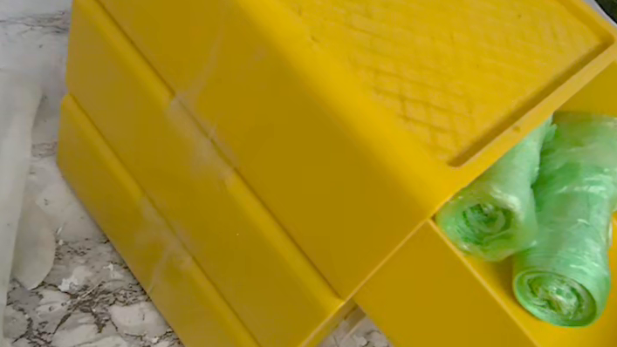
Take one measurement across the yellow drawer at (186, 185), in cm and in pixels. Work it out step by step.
Real size ≈ 20.1 cm
Opposite edges: (69, 42), (317, 343)
Size in the image = sqrt((317 - 69)^2 + (343 - 42)^2) = 390 px
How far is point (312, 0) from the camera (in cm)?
22.4
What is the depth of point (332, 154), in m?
0.21
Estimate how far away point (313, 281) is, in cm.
24.6
